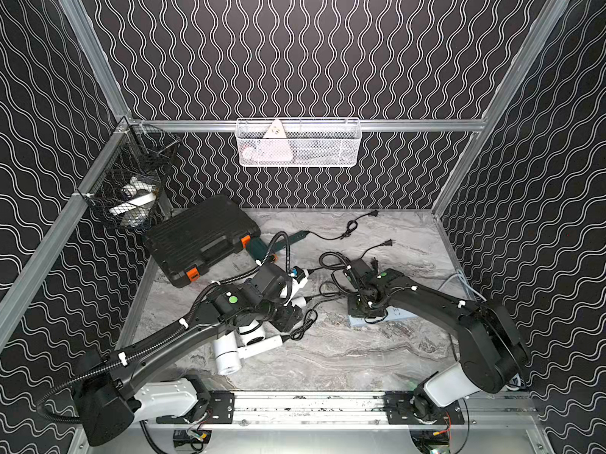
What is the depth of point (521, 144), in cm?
81.6
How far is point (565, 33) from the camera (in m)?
0.694
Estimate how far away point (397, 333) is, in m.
0.891
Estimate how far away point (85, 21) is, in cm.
72.7
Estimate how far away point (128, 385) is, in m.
0.408
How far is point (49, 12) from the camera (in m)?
0.646
